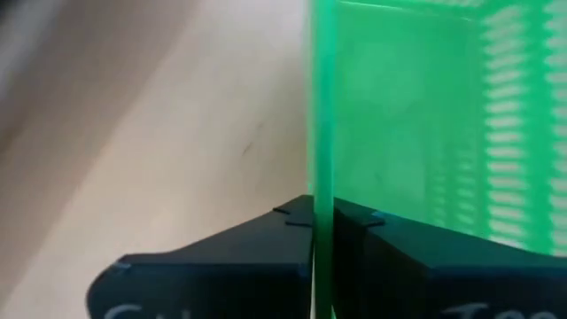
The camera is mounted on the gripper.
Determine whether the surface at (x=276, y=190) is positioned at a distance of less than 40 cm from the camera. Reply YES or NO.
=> YES
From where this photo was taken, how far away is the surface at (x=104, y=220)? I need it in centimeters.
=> 17.4 cm
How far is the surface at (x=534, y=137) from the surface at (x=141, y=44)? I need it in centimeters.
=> 24.9 cm
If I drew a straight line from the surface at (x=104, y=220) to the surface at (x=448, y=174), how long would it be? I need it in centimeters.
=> 22.2 cm
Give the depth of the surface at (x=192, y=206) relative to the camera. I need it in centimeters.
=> 18.2 cm
